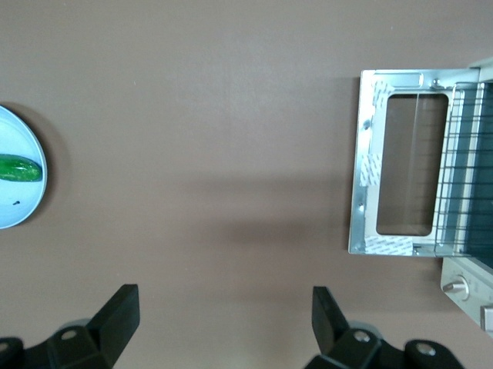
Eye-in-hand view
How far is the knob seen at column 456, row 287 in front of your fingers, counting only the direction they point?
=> About 10.4 inches.
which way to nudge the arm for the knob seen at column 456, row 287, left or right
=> It's right for the knob seen at column 456, row 287.
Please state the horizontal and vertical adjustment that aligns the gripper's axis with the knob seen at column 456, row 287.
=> The gripper should go 12.3 inches to the right and 5.2 inches down.
